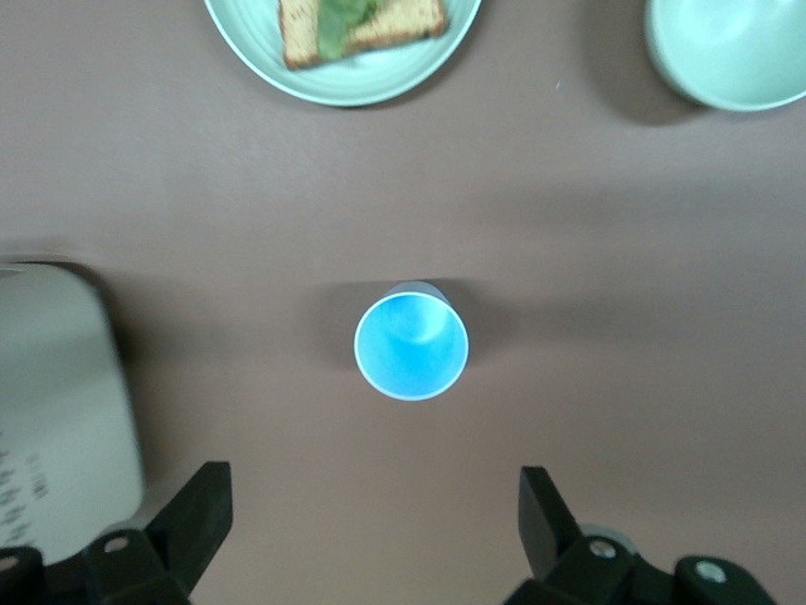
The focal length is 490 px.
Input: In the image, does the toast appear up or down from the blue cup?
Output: up
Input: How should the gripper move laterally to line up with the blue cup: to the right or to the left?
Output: right
